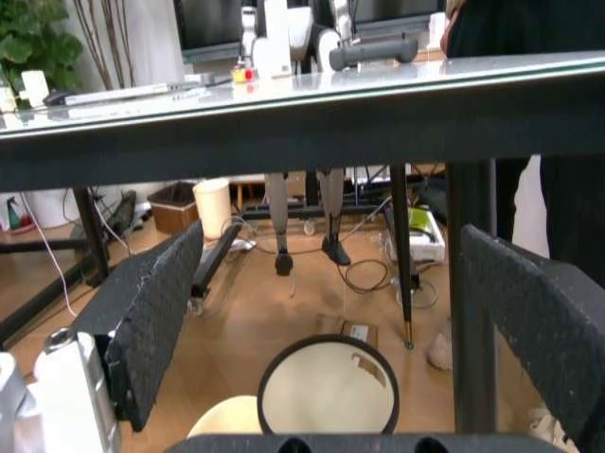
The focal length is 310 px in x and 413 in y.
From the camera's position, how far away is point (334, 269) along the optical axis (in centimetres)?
175.2

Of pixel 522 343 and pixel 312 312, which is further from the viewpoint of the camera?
pixel 312 312

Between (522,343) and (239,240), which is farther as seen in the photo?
(239,240)

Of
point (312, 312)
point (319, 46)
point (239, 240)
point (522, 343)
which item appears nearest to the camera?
point (522, 343)

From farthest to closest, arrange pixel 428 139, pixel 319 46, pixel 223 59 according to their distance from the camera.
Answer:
pixel 223 59 > pixel 319 46 > pixel 428 139

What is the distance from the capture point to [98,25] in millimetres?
2463

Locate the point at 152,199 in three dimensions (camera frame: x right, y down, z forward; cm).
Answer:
(-117.0, -16.1, 238.6)

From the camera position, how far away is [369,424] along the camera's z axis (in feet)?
1.86

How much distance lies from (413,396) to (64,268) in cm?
217.1

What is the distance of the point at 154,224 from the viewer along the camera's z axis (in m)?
2.51

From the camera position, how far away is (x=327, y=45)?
1076 mm

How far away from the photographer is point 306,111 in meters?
0.23

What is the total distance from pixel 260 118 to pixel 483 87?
0.16m

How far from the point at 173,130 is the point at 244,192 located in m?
2.44

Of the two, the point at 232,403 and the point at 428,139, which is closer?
the point at 428,139

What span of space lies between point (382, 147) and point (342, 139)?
1.21 inches

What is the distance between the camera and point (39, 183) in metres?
0.30

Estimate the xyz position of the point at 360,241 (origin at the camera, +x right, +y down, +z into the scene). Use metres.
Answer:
(0.375, 0.074, 2.003)

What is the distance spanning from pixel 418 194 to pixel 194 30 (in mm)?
1971

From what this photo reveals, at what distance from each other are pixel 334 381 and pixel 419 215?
1.59 metres

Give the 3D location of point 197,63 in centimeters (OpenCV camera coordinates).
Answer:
(-87.6, -101.8, 255.0)

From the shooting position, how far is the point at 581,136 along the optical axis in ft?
0.71

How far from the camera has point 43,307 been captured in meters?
1.58
